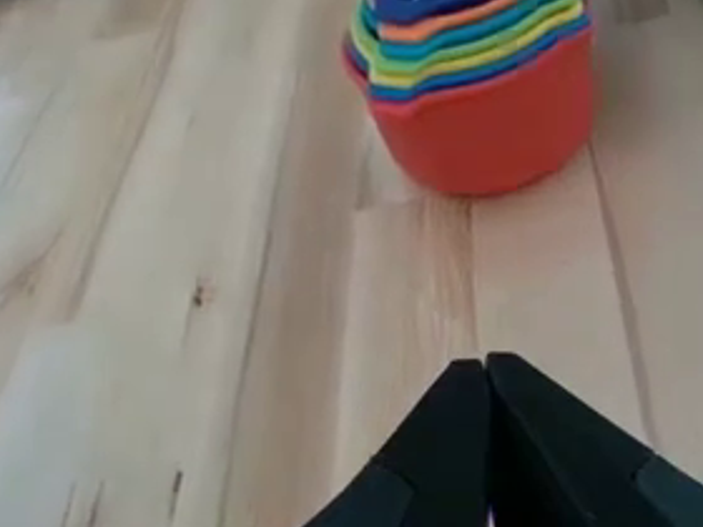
Depth to the spot at pixel (x=523, y=287), please. Report lengths in meters. Just the number. 0.251
What's the distance from my viewpoint to the spot at pixel (x=365, y=139) (meters)? Just the number. 0.328
Camera distance of the spot at pixel (x=508, y=254) (meters)? Just the number. 0.262
Give the 3D distance separating the spot at pixel (x=332, y=360) and the spot at pixel (x=365, y=139). Report lengths in meters. Just the number. 0.107
Can you tell how far the spot at pixel (x=332, y=360) is from the camera (meters)? Just the number. 0.258
Depth of the spot at pixel (x=295, y=478) from the viewer (meters)? Just the number. 0.234
